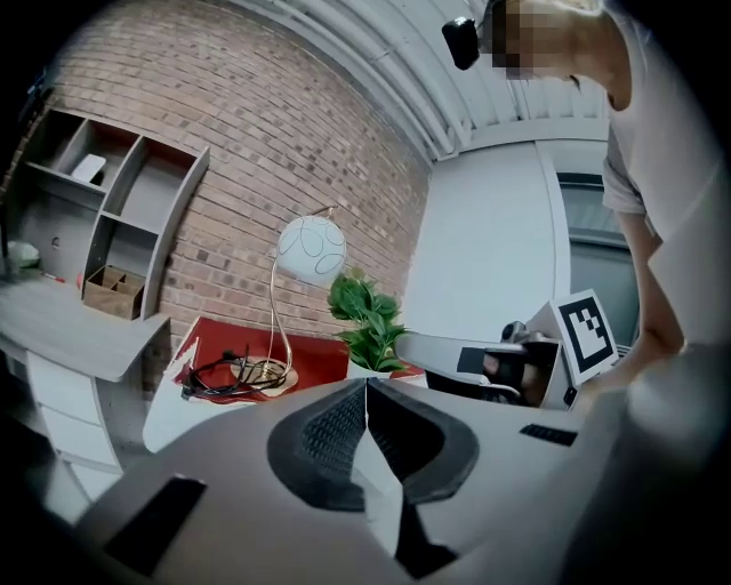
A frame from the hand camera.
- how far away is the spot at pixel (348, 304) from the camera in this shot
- 0.398 meters.
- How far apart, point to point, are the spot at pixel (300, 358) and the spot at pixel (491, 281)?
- 1.182 meters.
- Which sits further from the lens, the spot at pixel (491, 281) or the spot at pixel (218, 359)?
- The spot at pixel (491, 281).
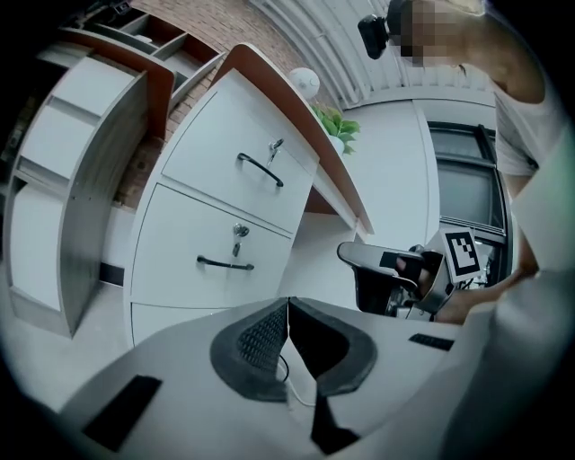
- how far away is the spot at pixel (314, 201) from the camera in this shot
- 0.751 meters.
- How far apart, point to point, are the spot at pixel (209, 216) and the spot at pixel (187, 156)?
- 0.099 meters.
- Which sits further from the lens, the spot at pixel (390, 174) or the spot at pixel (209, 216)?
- The spot at pixel (390, 174).
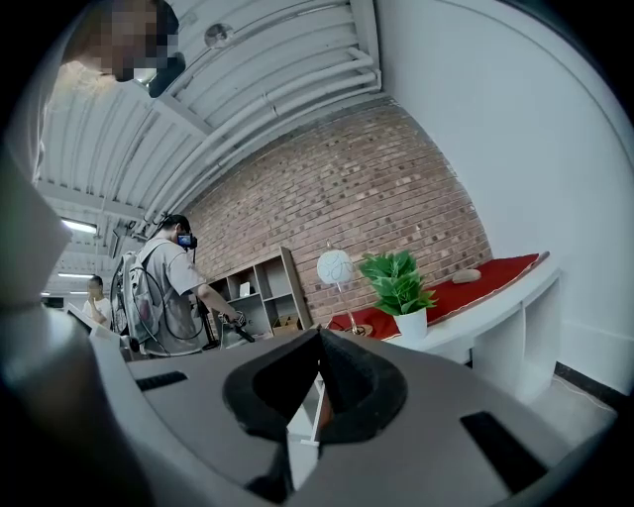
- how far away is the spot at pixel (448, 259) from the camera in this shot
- 0.823 meters.
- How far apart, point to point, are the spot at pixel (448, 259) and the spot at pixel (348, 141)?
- 1.230 meters.
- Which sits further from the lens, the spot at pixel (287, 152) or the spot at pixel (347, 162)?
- The spot at pixel (287, 152).
